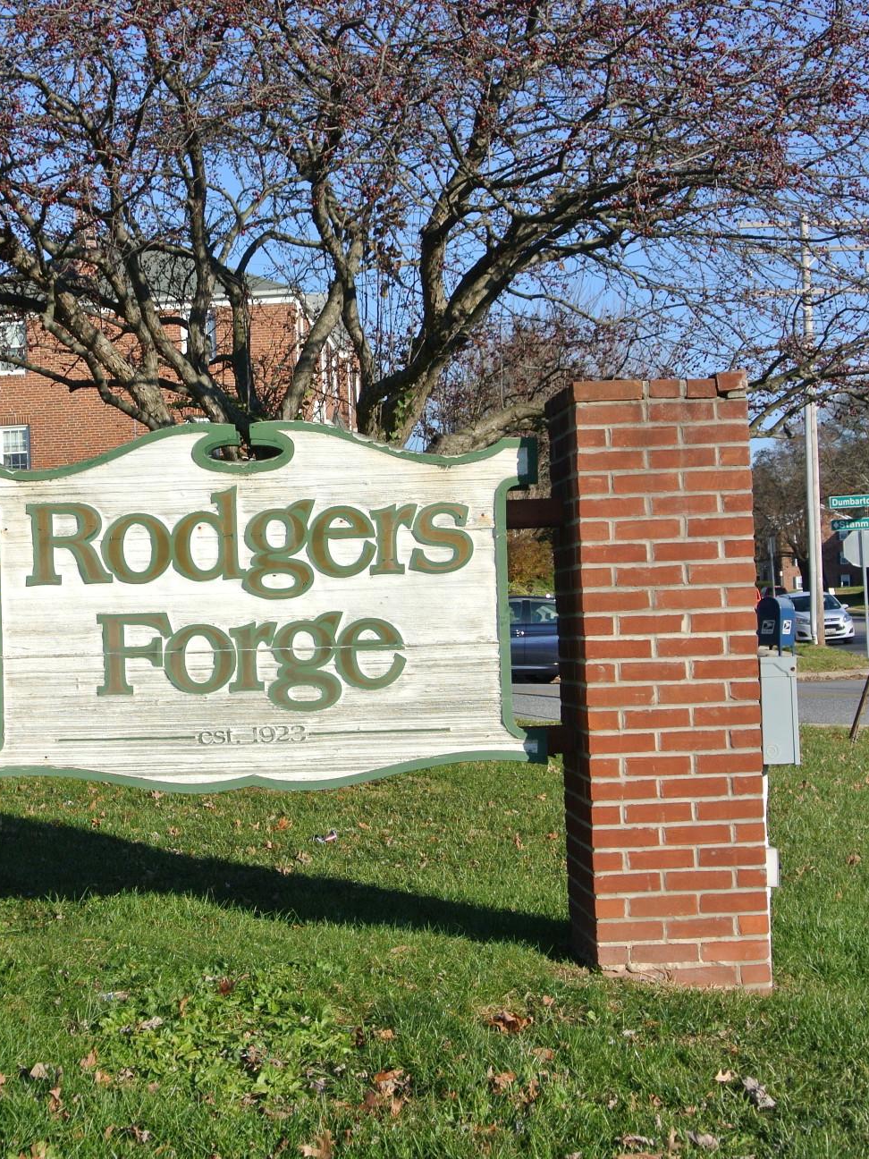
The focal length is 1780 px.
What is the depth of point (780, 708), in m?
5.418
